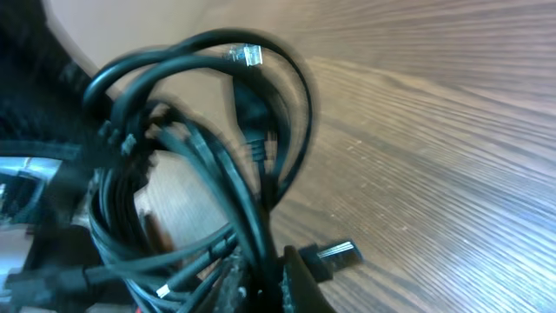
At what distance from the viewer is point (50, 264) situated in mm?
286

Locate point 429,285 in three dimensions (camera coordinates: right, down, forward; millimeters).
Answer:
(112, 95, 203)

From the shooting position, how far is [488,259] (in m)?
0.188

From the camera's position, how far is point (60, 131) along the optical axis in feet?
0.283

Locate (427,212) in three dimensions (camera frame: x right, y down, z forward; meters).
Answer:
(0.122, 0.046, 0.224)

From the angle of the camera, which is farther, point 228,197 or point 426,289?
point 426,289

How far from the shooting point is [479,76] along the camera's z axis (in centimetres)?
24.2

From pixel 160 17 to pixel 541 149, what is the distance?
2.785 feet

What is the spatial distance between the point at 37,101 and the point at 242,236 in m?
0.071

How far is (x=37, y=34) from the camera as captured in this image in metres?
0.083

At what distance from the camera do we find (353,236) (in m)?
0.255

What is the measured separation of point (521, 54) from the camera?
22.7 centimetres

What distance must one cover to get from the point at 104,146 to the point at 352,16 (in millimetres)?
381

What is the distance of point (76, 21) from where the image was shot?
2.200 ft

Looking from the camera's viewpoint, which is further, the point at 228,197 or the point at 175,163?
the point at 175,163

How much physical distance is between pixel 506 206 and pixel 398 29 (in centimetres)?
22.0

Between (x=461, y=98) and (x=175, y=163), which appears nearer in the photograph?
(x=461, y=98)
